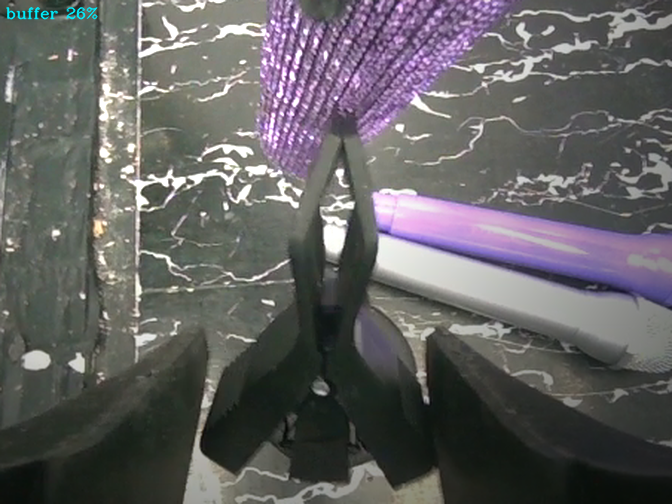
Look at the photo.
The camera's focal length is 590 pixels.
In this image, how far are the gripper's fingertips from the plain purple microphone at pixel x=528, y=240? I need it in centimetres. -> Roughly 27 cm.
